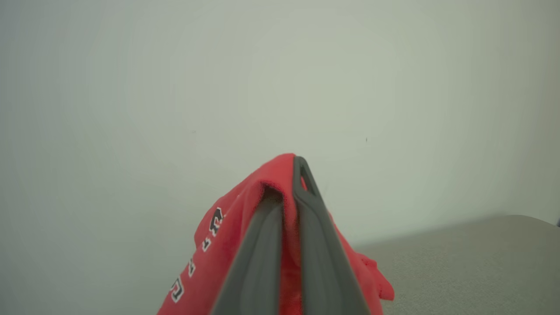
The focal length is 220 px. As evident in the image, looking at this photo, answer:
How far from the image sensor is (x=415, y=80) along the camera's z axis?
0.434m

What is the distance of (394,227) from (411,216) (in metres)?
0.110

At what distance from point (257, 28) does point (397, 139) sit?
36.8 cm

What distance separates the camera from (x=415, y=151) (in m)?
0.509

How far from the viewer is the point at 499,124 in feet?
1.840

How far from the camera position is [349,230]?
0.543m

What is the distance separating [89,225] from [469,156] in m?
0.875

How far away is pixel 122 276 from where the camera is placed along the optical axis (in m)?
0.416

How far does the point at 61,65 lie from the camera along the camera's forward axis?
0.881 feet

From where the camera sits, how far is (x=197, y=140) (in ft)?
1.166

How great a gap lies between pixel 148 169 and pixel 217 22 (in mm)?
252

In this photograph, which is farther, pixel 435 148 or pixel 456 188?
pixel 456 188

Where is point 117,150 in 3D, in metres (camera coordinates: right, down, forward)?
(-0.250, -0.008, 0.327)

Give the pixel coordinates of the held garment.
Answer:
[210, 245]

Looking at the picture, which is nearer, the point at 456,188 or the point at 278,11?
the point at 278,11

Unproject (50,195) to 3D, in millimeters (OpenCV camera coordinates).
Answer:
(-361, 63, 322)

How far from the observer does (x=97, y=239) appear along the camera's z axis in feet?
1.220

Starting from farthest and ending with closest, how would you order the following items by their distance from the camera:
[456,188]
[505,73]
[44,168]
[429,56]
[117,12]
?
[456,188], [505,73], [429,56], [44,168], [117,12]
